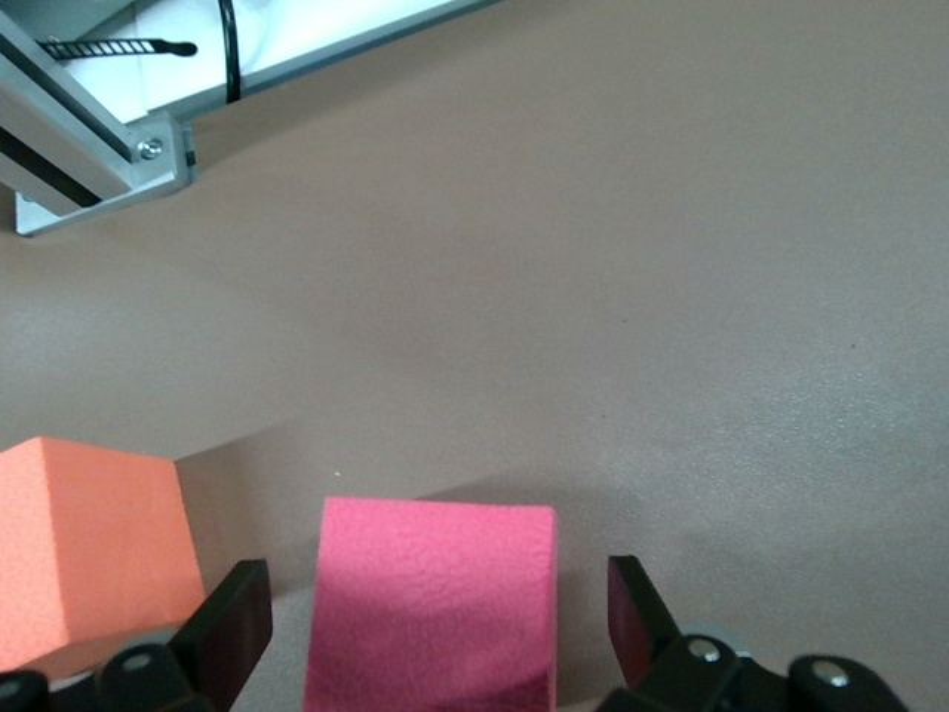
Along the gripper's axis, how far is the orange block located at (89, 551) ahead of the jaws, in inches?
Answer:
0.4 in
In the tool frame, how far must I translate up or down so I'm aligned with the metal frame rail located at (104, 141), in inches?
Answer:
up: 5.7 in
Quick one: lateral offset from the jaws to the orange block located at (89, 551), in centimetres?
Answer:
left: 10.7 cm
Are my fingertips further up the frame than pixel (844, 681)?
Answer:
yes
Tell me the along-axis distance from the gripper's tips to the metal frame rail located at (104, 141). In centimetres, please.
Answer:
10.6 cm
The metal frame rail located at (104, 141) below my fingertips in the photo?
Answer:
no
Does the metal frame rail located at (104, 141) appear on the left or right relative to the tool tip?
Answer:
left
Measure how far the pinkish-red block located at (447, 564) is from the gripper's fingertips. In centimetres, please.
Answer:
2.4 cm
